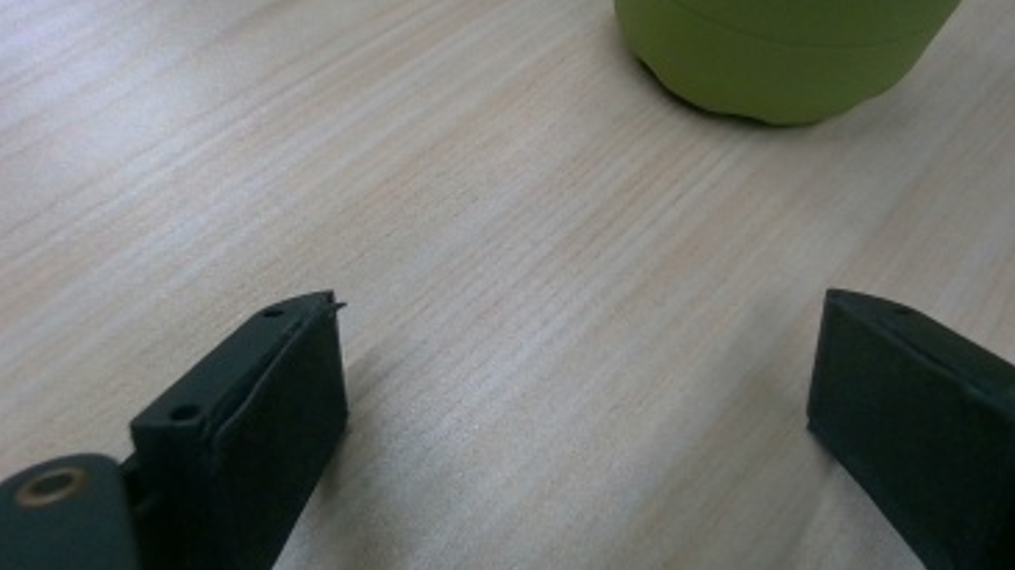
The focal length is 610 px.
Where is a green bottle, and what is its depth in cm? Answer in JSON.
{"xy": [780, 31], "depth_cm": 11.1}
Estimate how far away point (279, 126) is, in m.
0.135
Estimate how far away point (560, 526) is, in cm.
9.5
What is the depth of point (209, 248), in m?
0.119
